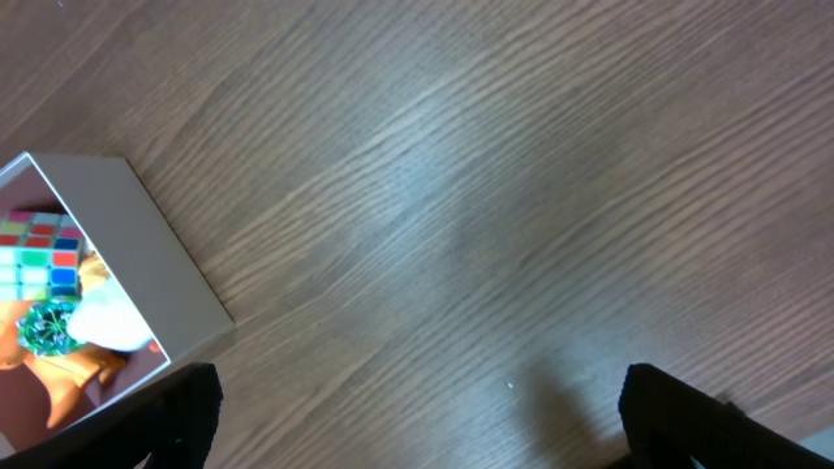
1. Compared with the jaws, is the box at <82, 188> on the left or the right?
Left.
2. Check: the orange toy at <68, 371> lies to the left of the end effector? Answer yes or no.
Yes.
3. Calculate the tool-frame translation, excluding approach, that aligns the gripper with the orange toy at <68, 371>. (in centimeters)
Left 30.6 cm, down 19.4 cm.
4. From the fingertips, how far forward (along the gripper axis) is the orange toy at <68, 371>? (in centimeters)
21.1 cm.
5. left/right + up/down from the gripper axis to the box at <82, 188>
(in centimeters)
Left 26.5 cm, down 3.5 cm.
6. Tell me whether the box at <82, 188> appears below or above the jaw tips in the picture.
Above.
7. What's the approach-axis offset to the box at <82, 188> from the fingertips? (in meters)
0.244 m.
